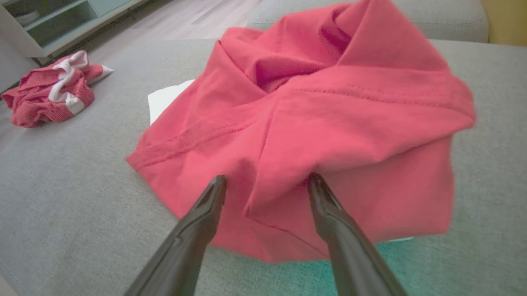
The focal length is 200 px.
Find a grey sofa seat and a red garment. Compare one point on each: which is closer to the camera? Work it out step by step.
Grey sofa seat: pixel (451, 19), depth ≈ 37.3 cm
Red garment: pixel (326, 95), depth ≈ 9.7 cm
Comparison: 9.7 < 37.3
Answer: red garment
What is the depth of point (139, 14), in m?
2.100
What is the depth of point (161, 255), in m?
0.065
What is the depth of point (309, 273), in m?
0.127
